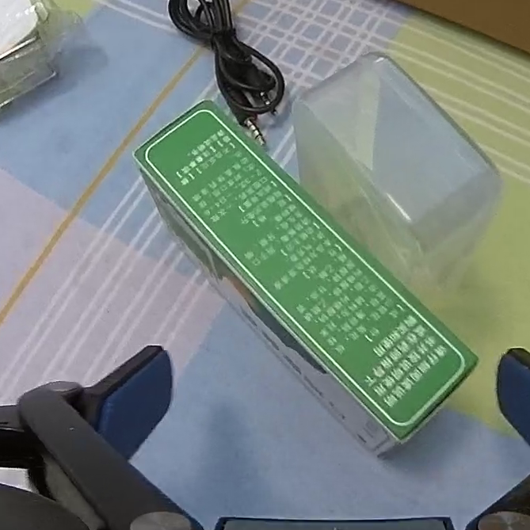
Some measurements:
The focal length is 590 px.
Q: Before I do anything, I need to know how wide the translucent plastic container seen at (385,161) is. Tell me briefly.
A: The translucent plastic container seen at (385,161): about 0.060 metres.
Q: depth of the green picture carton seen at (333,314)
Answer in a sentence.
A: It's 0.153 metres away.
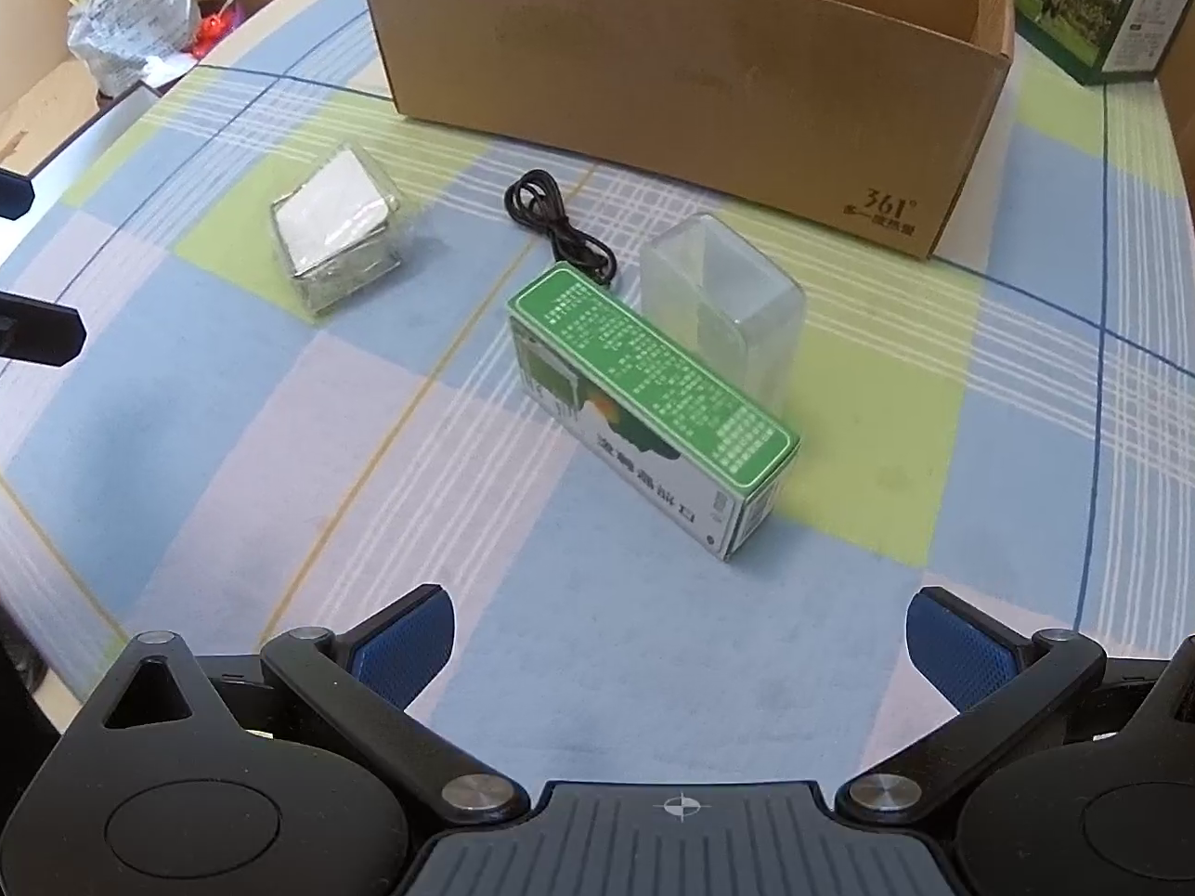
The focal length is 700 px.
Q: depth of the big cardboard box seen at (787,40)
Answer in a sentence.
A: It's 0.264 metres away.
